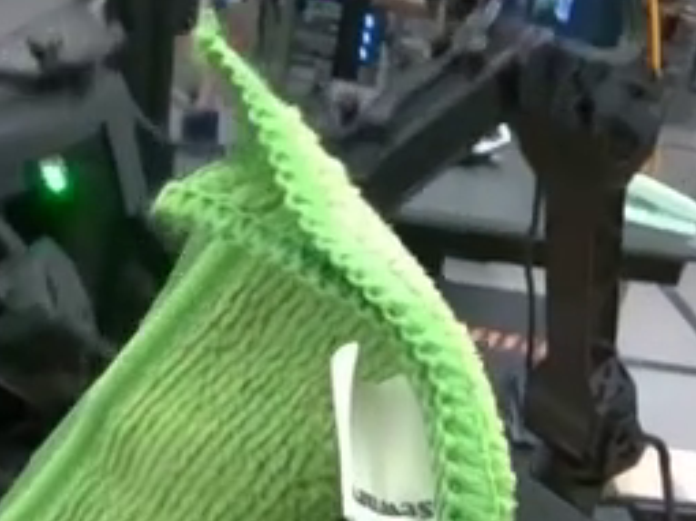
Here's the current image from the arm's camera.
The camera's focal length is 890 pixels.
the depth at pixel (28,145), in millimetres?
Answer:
293 millimetres, roughly.
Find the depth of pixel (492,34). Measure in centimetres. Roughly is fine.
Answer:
It's roughly 47 centimetres from the lens.
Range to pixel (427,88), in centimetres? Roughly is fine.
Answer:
Looks like 45 centimetres.
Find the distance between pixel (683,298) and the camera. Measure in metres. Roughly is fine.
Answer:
That's 3.52 metres.
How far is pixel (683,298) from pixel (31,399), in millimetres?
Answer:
approx 3565 millimetres
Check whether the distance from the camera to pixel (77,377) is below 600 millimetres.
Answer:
yes
